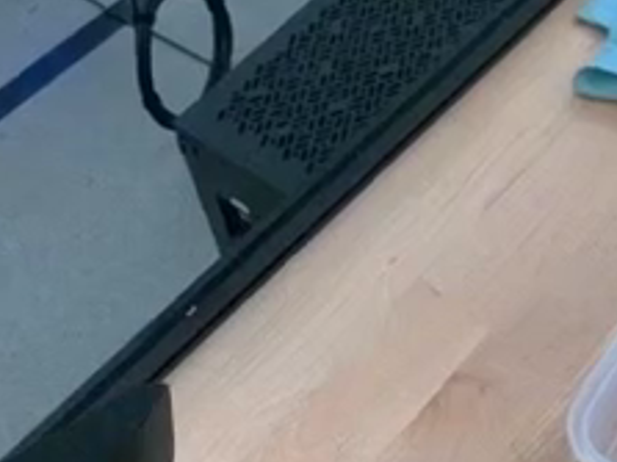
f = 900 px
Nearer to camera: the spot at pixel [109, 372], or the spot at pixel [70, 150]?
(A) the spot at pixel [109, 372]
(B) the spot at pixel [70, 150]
A
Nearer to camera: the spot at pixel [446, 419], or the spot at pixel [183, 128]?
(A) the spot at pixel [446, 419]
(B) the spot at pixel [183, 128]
A
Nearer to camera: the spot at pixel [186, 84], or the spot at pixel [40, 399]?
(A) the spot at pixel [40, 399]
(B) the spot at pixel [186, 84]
A
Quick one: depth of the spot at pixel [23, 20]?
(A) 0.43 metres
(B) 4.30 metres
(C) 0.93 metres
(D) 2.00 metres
D
